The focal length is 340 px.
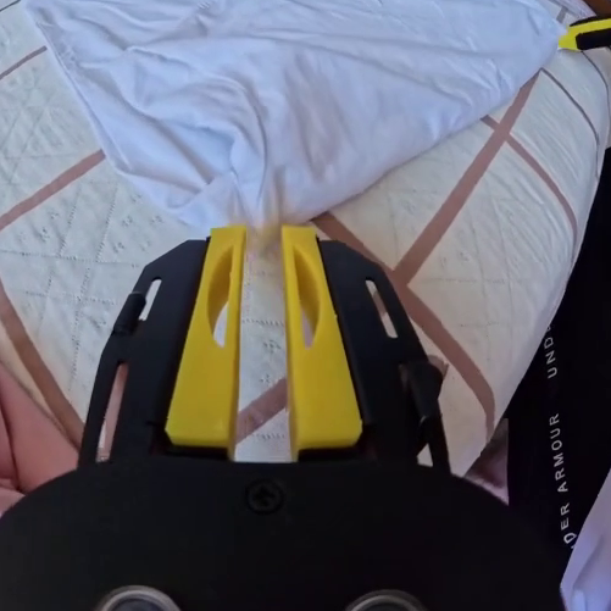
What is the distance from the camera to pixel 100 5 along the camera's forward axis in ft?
0.832

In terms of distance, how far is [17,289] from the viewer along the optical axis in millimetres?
176

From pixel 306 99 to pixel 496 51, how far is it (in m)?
0.272

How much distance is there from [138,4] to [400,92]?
323mm

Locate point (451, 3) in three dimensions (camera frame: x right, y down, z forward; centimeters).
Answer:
(21.7, -37.7, 31.5)

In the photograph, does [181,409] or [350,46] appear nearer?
[181,409]

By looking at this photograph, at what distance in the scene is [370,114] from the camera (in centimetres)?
23.6

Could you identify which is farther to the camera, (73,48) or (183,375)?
(73,48)

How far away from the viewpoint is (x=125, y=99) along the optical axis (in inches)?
8.87

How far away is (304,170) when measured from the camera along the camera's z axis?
8.24 inches

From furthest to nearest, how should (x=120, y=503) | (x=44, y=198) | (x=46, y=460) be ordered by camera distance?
(x=44, y=198), (x=46, y=460), (x=120, y=503)

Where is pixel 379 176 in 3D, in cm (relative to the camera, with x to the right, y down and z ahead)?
(5.6, -9.1, 23.3)

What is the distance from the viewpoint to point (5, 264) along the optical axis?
178 millimetres

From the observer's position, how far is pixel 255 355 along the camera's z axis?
0.195 metres

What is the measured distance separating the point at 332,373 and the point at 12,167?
0.295m

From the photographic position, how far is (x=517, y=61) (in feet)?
0.960

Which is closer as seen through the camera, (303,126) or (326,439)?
(326,439)

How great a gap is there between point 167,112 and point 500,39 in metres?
0.407

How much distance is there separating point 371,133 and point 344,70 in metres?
0.069

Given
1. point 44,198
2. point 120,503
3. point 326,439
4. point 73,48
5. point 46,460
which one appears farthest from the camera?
point 73,48

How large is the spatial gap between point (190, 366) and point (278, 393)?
0.122 metres

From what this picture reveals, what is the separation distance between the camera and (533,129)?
0.905ft

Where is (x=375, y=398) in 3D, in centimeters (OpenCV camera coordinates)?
(1.6, 2.1, 7.6)
